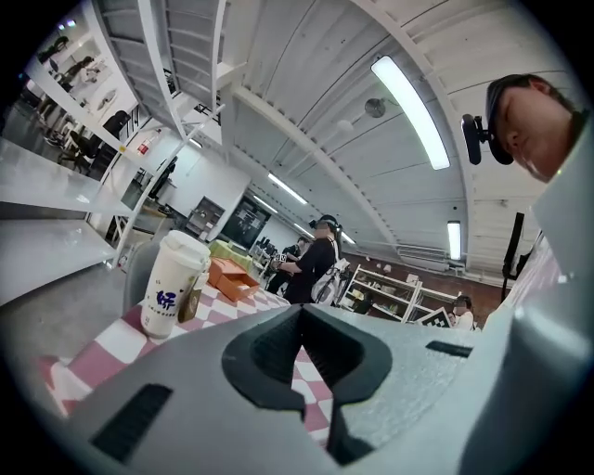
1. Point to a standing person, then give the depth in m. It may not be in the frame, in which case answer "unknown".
(x=316, y=261), 1.06 meters
